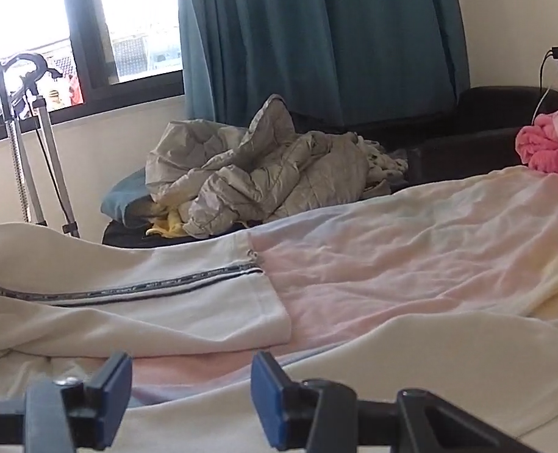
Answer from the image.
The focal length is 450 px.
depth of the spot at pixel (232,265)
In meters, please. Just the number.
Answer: 0.5
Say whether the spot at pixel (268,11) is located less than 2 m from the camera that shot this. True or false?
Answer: true
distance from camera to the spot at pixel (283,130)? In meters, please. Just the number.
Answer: 1.3
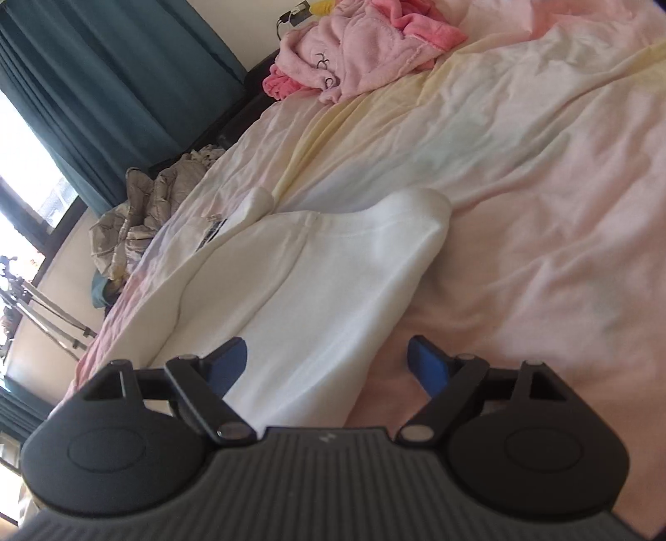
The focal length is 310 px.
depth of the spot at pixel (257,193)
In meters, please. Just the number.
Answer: 0.3
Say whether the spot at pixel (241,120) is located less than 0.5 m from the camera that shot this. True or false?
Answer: false
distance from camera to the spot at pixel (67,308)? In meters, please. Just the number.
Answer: 1.3
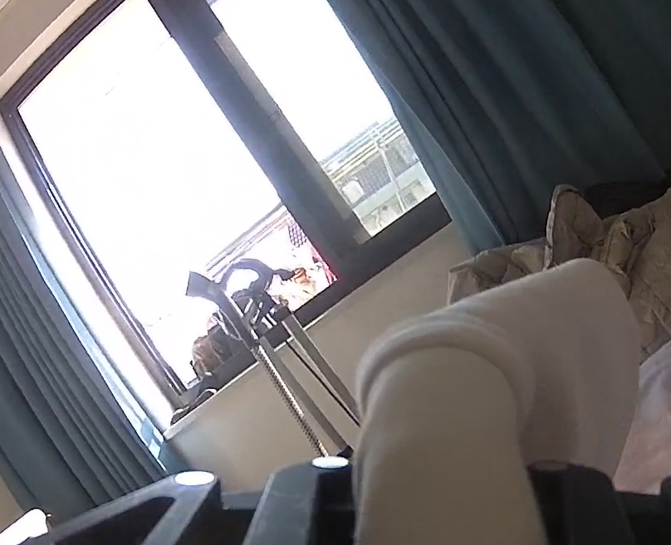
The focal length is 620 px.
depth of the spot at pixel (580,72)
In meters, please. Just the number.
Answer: 1.6
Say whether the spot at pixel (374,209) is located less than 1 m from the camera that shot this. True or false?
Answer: false
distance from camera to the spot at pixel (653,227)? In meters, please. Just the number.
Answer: 1.2
